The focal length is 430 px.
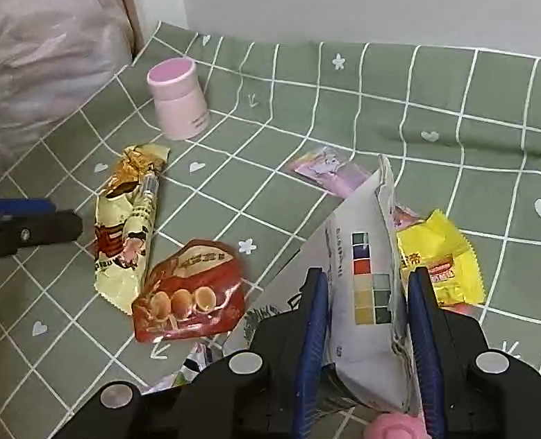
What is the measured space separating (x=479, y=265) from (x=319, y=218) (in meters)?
0.122

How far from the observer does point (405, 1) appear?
0.283 metres

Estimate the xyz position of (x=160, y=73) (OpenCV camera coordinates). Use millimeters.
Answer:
(-110, -135, 386)

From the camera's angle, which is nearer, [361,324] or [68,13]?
[361,324]

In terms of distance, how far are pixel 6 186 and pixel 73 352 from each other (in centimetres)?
20.0

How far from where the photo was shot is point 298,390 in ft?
0.248

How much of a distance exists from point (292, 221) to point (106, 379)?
0.179 meters

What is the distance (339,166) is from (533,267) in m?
0.169

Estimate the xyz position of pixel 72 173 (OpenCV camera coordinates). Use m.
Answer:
(-0.206, -0.042, 0.407)

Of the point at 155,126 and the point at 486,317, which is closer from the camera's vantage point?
the point at 486,317

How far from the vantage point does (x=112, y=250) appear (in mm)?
300

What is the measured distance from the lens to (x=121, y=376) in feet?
0.839

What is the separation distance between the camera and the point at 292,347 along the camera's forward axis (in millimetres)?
87

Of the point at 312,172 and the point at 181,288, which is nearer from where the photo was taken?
the point at 181,288

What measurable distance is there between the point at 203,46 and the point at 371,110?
228mm

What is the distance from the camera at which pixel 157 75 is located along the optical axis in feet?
1.263

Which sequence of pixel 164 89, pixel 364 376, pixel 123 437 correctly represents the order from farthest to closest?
1. pixel 164 89
2. pixel 364 376
3. pixel 123 437

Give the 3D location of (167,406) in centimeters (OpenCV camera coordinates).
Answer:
(-2.2, 3.7, 7.8)

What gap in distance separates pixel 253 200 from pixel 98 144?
19.5 cm

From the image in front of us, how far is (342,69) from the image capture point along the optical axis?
34.6 cm

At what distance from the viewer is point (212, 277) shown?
27.0 cm

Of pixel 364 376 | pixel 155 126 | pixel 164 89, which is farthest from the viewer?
pixel 155 126

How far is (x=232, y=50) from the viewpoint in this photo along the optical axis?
17.01 inches
